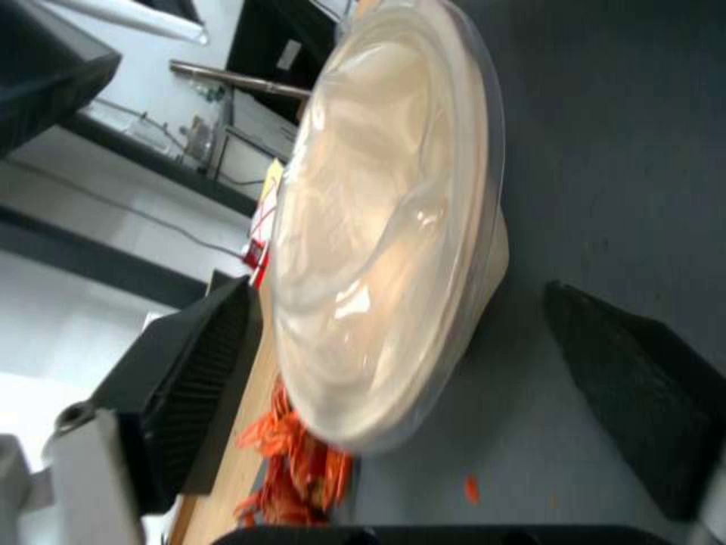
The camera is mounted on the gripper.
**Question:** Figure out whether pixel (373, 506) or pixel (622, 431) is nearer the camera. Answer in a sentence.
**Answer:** Pixel (622, 431) is nearer.

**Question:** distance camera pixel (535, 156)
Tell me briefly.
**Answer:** Looks like 19.1 centimetres.

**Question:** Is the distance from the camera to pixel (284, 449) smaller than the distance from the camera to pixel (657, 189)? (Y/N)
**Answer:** N

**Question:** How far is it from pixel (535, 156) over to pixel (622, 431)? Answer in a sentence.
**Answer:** They're about 12.9 centimetres apart.

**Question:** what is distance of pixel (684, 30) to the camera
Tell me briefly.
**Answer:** Somewhere near 14.2 centimetres.

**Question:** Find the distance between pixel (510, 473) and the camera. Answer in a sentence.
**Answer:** It's about 15.3 centimetres away.

